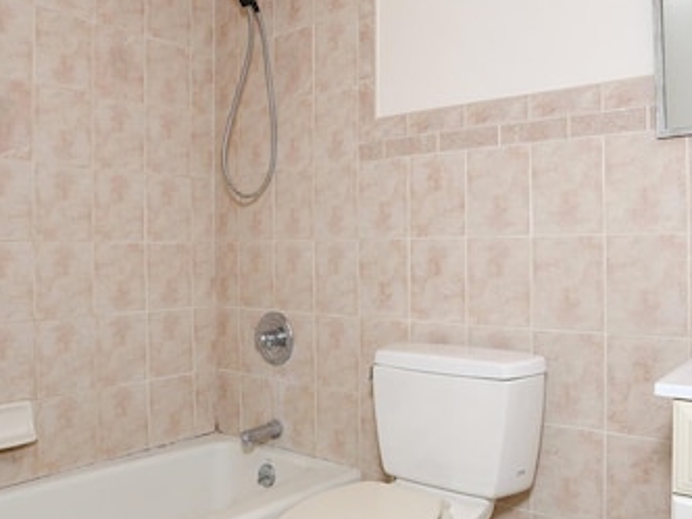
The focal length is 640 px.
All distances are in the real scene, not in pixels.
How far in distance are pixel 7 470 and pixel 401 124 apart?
5.00 feet

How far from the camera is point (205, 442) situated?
2305 mm

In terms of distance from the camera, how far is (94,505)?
6.62 ft

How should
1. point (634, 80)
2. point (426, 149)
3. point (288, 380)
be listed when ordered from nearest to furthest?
point (634, 80) → point (426, 149) → point (288, 380)

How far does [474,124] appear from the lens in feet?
5.80

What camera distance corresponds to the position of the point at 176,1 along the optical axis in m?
2.33

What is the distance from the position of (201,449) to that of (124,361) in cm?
40

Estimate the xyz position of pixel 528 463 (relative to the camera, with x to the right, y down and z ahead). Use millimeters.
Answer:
(461, 512, 1585)

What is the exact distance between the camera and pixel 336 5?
6.80 ft

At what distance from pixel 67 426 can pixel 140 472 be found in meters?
0.27

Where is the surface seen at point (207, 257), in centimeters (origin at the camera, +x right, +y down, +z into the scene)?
(-51, -1, 243)

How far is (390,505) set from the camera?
148 cm

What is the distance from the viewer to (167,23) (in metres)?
2.31

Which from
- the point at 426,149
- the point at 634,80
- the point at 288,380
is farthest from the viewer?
the point at 288,380

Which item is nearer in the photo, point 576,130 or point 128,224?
point 576,130

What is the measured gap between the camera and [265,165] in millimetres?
2279

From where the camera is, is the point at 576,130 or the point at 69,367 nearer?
the point at 576,130

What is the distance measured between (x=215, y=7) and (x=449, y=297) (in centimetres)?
145

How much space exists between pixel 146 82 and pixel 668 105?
5.46 feet

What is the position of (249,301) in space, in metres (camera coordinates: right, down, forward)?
(-0.34, 0.15, 2.33)

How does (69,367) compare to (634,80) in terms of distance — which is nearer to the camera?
(634,80)

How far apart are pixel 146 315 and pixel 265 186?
0.60m

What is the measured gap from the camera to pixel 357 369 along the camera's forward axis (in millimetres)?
2024
